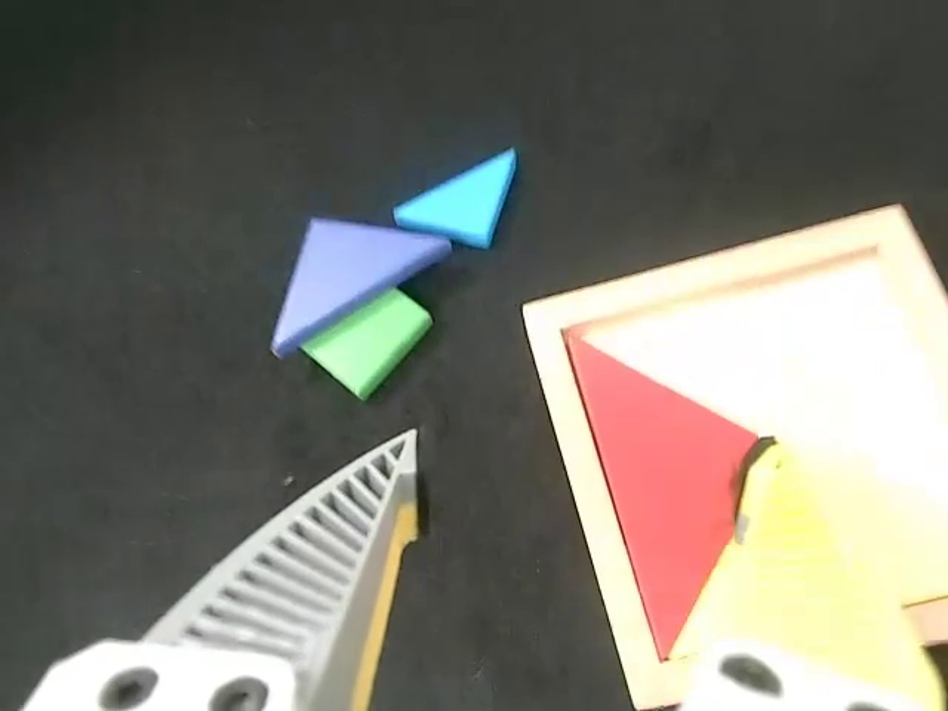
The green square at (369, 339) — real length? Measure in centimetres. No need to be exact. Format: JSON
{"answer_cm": 3}
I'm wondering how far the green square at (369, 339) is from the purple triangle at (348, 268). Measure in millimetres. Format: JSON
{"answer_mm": 23}
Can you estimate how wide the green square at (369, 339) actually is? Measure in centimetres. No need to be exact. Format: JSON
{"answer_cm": 2}
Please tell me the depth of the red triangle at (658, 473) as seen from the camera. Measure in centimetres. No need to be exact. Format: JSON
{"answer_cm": 19}
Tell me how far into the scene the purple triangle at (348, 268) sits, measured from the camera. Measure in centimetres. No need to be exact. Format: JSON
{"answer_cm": 21}
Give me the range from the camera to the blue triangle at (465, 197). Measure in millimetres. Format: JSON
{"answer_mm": 223}
